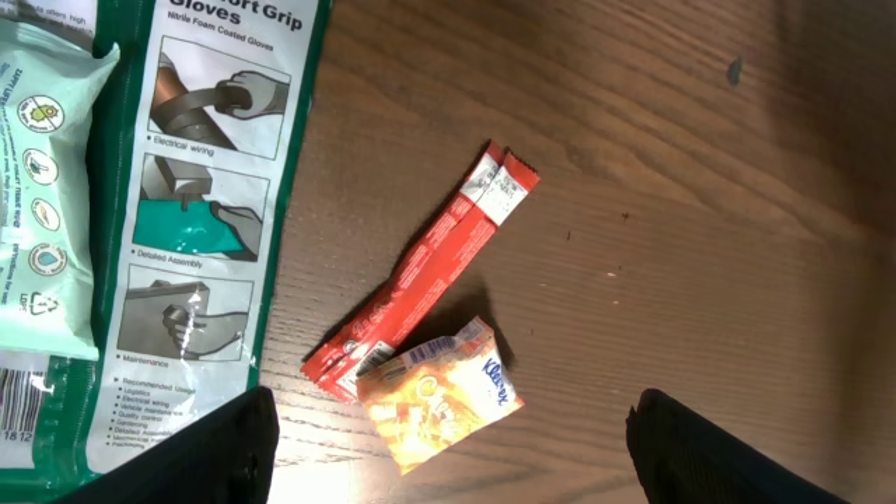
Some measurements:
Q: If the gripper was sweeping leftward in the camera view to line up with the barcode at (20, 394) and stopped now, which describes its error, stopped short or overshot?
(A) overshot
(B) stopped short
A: B
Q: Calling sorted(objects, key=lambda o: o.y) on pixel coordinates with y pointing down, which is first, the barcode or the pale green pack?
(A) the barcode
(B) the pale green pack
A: B
